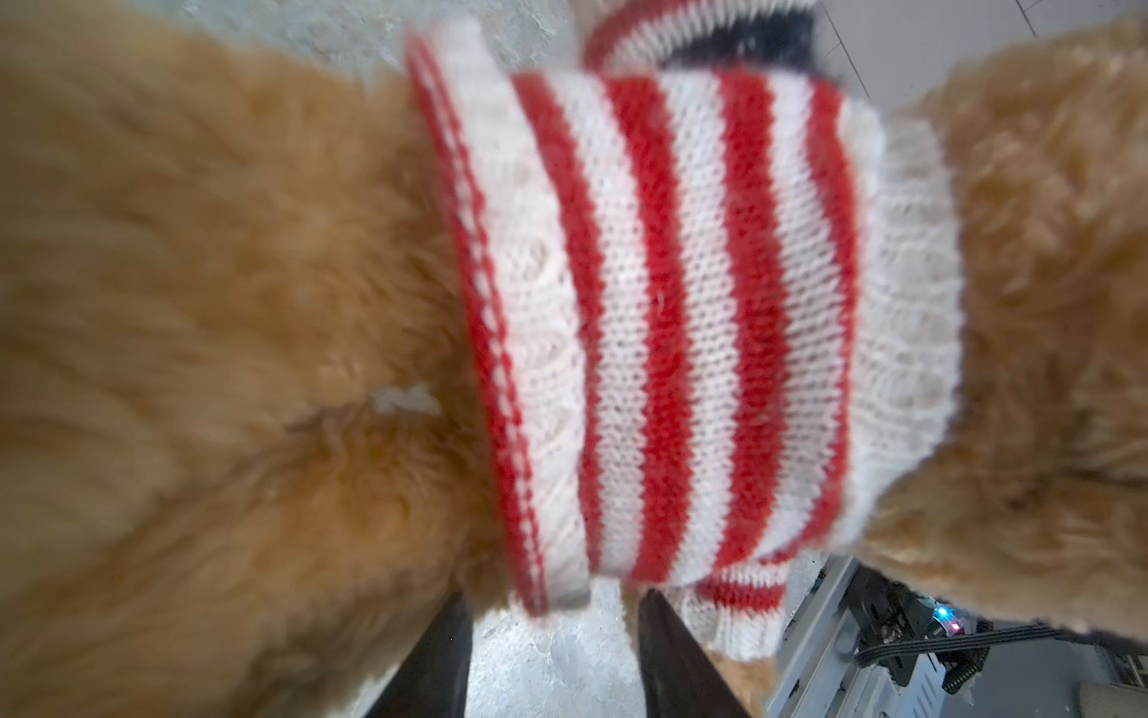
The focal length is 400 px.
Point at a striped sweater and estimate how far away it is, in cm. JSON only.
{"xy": [707, 228], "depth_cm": 6.2}
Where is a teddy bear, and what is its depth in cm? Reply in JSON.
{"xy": [281, 237], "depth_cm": 5.3}
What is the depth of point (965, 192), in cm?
6.6
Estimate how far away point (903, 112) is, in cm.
7.5
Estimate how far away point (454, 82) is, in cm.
5.4
